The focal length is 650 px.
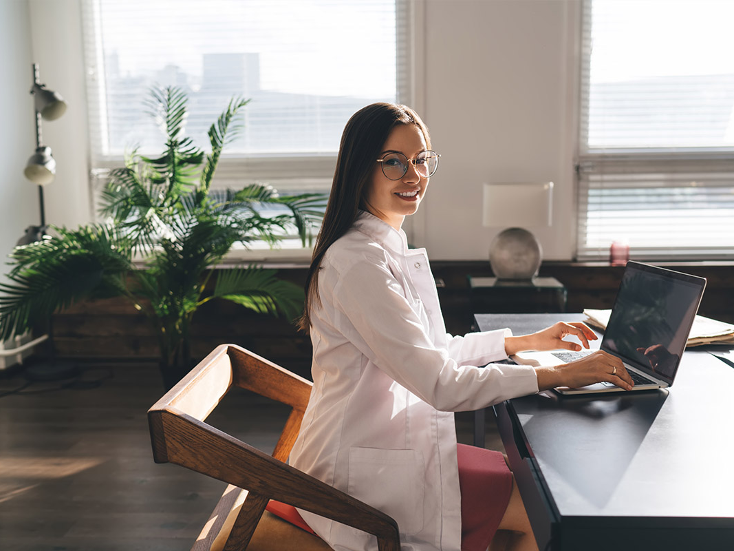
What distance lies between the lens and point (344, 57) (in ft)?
13.4

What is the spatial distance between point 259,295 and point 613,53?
2604 mm

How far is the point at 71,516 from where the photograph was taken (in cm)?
235

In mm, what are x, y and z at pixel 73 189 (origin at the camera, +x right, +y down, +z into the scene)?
(-1903, -556, 4208)

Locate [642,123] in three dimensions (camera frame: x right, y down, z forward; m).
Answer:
(1.71, -0.94, 4.05)

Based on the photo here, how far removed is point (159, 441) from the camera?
102cm

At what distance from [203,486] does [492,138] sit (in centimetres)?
266

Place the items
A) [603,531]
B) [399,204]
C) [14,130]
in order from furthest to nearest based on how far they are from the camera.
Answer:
[14,130] > [399,204] > [603,531]

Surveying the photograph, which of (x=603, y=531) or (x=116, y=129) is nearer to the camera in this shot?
(x=603, y=531)

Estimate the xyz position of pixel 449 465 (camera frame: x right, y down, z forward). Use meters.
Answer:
(0.16, 0.36, 1.24)

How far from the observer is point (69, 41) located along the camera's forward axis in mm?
4098

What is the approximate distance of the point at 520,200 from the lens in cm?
355

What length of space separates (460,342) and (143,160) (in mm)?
2313

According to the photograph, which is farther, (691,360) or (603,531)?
(691,360)

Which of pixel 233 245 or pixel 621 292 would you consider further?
pixel 233 245

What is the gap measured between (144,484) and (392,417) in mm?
1730

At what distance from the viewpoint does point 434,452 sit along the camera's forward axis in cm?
125

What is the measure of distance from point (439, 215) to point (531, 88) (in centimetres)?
95

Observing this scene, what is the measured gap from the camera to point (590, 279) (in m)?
4.04

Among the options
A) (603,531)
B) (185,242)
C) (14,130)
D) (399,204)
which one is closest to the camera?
(603,531)

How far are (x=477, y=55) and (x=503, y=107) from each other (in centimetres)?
35

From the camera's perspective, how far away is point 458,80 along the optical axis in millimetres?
4006

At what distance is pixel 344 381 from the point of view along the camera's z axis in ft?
4.17
